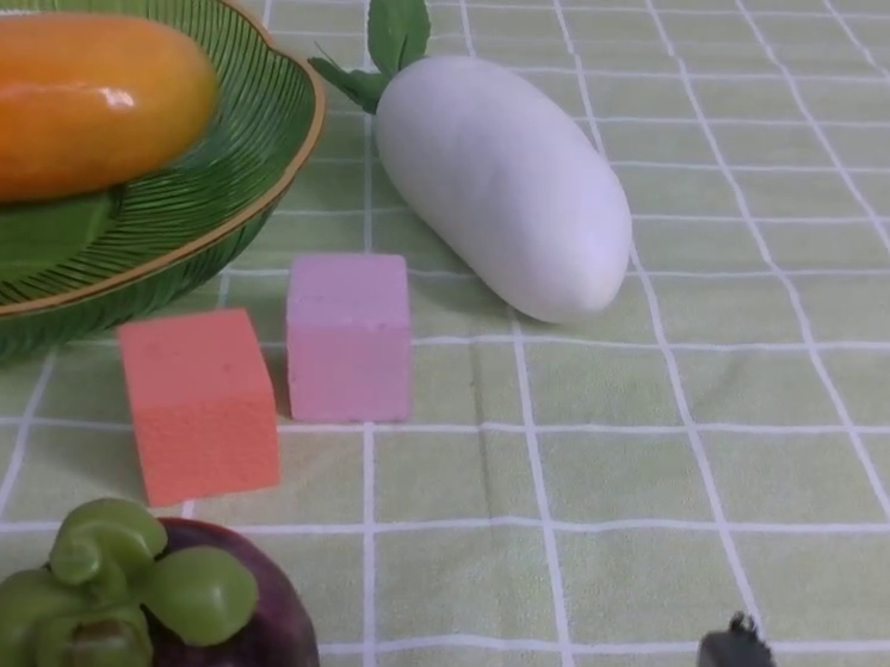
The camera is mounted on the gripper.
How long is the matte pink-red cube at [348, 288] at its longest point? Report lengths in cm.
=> I'd say 4.8 centimetres.
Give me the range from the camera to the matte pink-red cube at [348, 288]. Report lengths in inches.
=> It's 11.8 inches away.
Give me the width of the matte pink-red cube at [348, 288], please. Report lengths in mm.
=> 34 millimetres or so.
